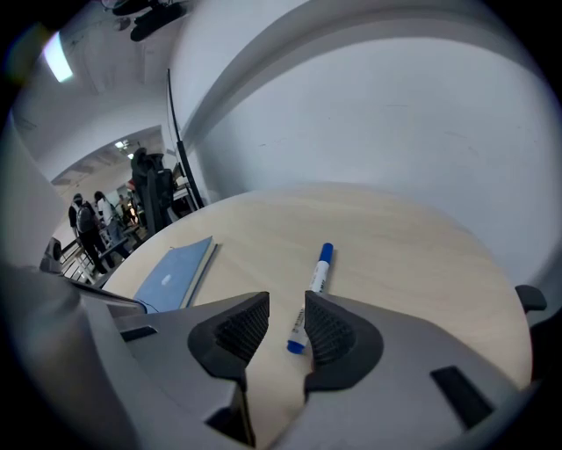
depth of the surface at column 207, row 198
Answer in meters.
2.041 meters.
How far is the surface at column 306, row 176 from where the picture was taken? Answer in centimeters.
68.3 centimeters.
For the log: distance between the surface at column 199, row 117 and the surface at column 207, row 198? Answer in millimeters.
1289 millimeters.
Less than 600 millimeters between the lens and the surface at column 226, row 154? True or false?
False.
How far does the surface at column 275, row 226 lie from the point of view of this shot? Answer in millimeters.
310 millimeters.
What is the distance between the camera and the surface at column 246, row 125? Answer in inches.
31.0 inches.
